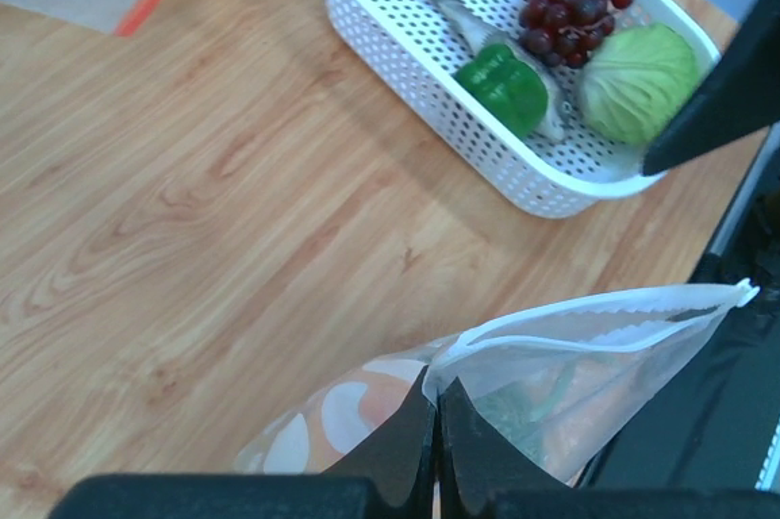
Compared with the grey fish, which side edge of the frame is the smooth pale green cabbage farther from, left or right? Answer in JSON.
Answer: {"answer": "left"}
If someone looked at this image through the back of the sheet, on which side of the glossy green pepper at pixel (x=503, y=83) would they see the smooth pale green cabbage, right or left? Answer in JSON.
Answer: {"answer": "left"}
